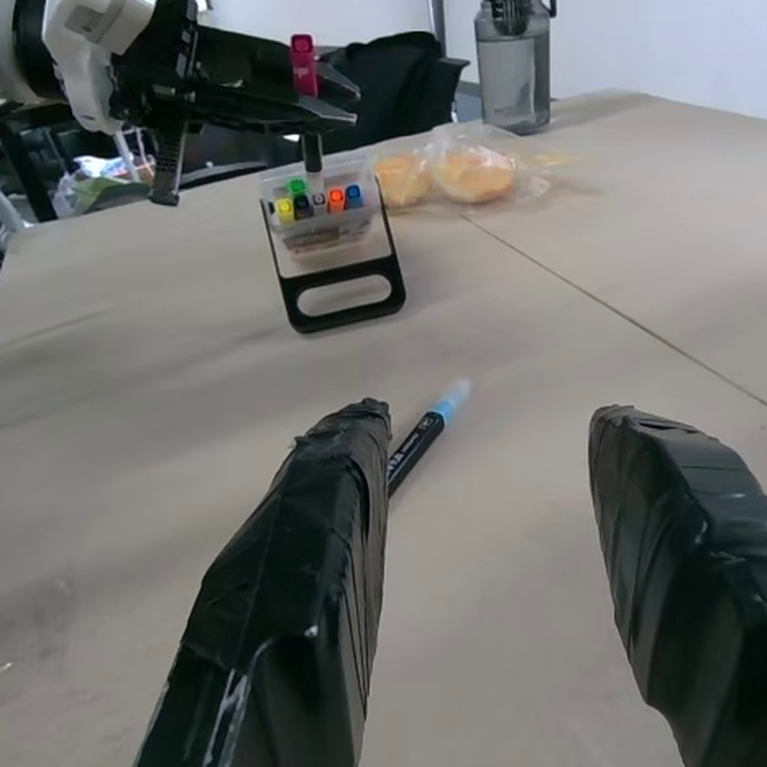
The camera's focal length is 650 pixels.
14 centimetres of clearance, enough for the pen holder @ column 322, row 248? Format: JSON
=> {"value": true}
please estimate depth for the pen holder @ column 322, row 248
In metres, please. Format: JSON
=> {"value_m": 0.402}
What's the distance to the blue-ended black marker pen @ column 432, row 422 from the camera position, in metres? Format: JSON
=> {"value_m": 0.295}
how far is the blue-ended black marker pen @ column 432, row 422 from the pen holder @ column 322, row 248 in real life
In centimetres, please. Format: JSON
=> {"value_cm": 16.2}
